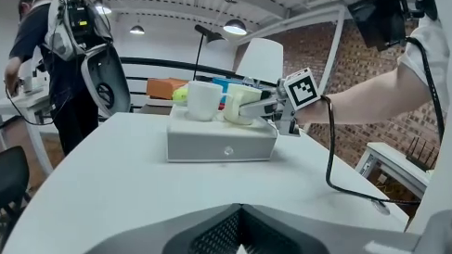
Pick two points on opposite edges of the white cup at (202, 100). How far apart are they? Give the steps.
True size ≈ 6.9 cm
Opposite edges: (188, 99), (219, 103)
Size in pixels = √((219 − 188)² + (103 − 99)²) = 31 px
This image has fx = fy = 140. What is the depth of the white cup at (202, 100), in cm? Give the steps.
Distance from the camera = focal length × true size / size in pixels = 140 × 6.9 / 31 = 31.2 cm
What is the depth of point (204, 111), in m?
0.303
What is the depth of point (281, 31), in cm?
312.3
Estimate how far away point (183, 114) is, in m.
0.308
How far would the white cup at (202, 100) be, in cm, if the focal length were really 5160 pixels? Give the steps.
Distance from the camera = focal length × true size / size in pixels = 5160 × 6.9 / 31 = 1148.5 cm
